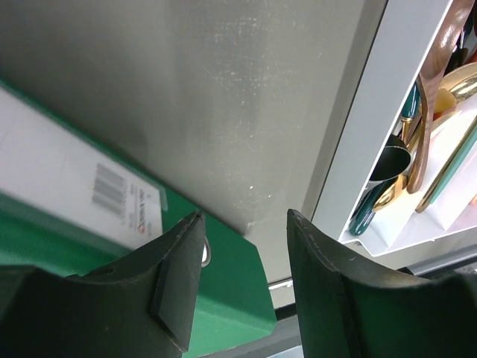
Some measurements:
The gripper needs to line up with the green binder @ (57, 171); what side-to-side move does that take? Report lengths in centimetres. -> left 7.2
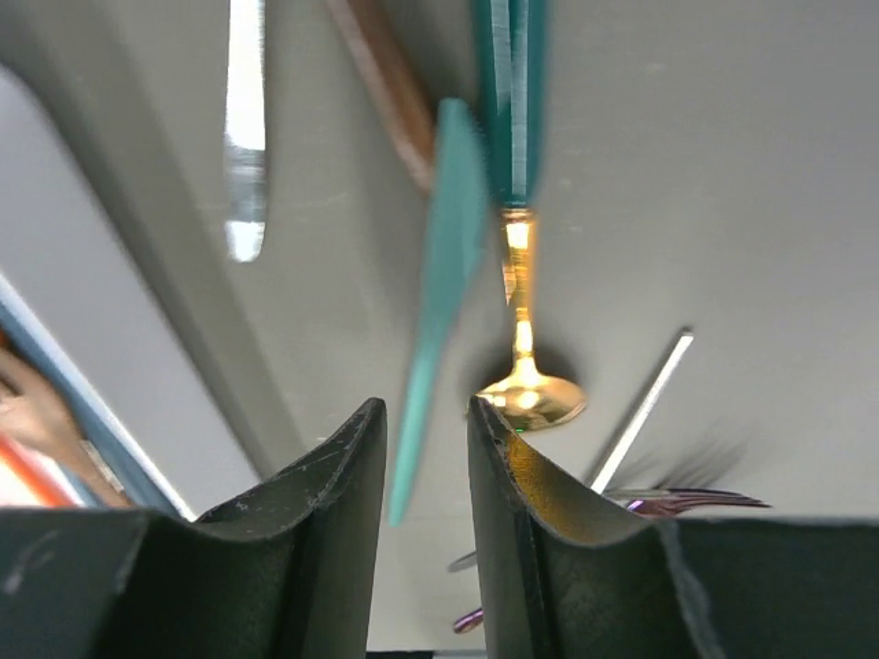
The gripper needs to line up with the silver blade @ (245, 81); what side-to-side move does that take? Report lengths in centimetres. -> left 3.8
